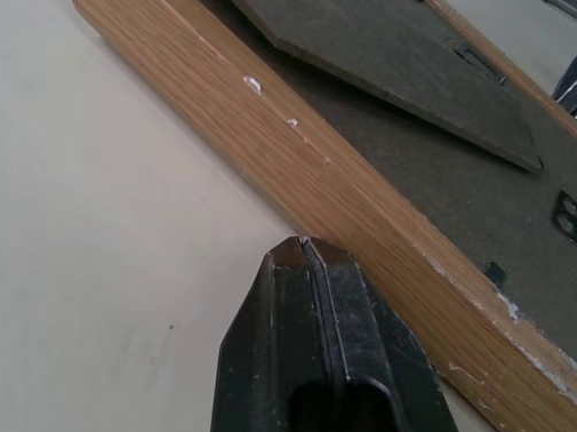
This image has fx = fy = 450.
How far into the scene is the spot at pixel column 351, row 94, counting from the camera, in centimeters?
Around 11.3 centimeters.
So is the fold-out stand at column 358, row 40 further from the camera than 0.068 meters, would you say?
yes
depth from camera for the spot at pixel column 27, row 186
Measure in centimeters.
The camera is 9.4 centimeters from the spot at pixel column 27, row 186.
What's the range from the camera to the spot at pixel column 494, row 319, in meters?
0.089 meters or so.
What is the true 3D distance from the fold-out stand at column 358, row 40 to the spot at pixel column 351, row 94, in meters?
It comes to 0.014 meters.
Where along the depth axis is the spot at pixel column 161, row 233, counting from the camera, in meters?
0.101 meters, roughly.
